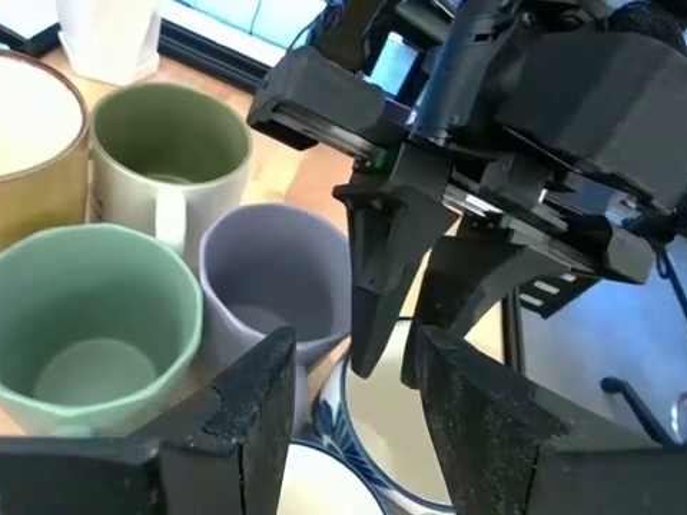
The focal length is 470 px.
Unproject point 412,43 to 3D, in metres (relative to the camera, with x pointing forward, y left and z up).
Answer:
(1.077, -0.157, 0.491)

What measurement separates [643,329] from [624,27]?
250.6cm

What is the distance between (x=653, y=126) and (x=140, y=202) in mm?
233

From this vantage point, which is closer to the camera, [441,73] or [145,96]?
[441,73]

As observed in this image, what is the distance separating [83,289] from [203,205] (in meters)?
0.080

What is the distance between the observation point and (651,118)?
0.136m

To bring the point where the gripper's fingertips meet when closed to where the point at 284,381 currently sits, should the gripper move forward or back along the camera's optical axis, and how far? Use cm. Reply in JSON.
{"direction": "back", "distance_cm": 2.7}

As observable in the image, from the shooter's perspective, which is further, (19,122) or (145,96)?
(145,96)

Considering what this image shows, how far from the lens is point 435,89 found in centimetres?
20.6

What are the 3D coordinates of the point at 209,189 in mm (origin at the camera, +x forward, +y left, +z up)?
(260, 76, 39)

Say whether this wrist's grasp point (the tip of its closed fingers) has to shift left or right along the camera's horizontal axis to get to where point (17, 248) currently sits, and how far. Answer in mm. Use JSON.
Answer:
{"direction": "left", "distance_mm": 137}

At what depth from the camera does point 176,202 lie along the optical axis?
250 mm

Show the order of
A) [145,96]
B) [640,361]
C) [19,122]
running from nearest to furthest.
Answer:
[19,122]
[145,96]
[640,361]

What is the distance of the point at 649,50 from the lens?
131 mm

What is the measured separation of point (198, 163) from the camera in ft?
1.101

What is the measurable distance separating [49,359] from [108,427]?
0.300 ft

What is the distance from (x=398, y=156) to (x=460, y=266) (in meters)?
0.072

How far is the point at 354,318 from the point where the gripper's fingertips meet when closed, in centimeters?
9.7

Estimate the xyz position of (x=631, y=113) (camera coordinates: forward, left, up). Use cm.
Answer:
(13.5, -8.1, 4.0)

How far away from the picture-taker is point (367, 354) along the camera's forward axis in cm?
20.1

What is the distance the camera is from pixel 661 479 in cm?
4.2

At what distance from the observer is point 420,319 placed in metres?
0.228

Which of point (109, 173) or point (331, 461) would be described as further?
point (331, 461)

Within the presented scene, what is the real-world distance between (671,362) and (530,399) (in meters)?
2.600

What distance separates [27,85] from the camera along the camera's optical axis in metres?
0.226

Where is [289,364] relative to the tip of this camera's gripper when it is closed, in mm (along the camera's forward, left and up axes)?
(-23, 13, 0)

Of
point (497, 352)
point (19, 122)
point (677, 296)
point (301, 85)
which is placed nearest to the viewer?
point (301, 85)
